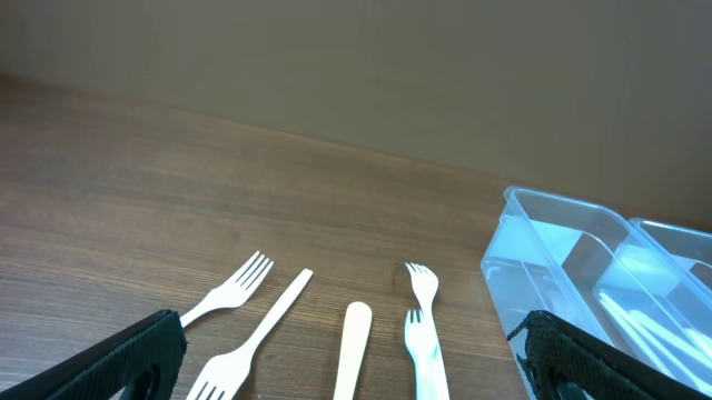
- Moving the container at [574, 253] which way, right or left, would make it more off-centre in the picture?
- Right
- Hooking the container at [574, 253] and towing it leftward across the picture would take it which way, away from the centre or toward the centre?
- Toward the centre
